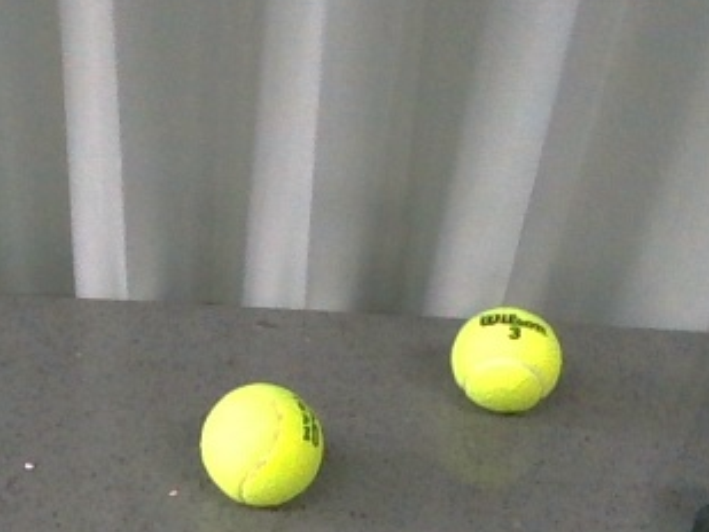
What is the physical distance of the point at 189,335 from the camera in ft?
2.146

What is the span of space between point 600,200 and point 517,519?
0.934ft

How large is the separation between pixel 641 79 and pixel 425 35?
0.154 metres

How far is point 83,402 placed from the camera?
561 mm

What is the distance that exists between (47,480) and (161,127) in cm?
26.5

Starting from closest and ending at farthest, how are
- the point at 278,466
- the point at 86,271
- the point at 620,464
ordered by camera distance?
the point at 278,466 → the point at 620,464 → the point at 86,271

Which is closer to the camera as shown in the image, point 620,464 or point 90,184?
point 620,464

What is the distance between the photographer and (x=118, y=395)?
572 millimetres

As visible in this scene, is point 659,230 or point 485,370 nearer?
point 485,370

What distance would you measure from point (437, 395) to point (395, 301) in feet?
0.432

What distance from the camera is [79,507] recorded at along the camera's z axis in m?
0.472

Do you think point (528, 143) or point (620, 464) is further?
point (528, 143)

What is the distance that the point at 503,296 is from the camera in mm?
720

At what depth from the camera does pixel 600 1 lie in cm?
63.4

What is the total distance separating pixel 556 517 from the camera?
52.8 centimetres

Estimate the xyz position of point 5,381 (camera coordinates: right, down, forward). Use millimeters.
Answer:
(-227, 75, 570)

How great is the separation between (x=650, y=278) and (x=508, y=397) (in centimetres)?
21.1

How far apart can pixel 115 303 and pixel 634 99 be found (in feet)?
1.305

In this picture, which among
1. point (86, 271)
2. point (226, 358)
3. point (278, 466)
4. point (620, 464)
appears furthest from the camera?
point (86, 271)

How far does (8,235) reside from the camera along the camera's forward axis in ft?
2.246

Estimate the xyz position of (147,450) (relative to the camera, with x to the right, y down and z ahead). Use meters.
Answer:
(-0.122, 0.109, 0.526)

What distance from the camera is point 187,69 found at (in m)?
0.629

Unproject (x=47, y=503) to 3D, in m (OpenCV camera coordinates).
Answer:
(-0.166, 0.129, 0.471)
